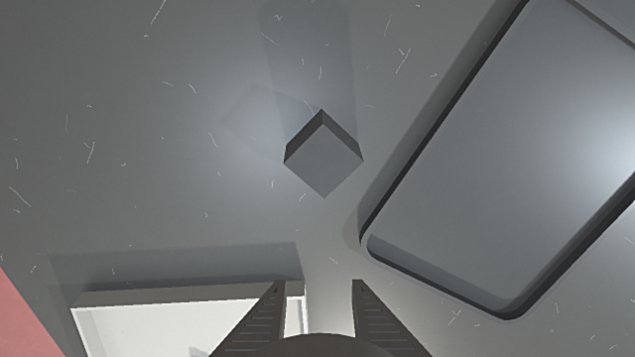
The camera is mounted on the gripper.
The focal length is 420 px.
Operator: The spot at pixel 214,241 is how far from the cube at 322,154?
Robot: Roughly 160 mm
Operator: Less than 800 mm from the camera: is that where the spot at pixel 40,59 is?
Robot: Yes
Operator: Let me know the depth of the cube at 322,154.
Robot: Roughly 335 mm
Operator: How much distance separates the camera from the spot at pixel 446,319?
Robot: Roughly 467 mm
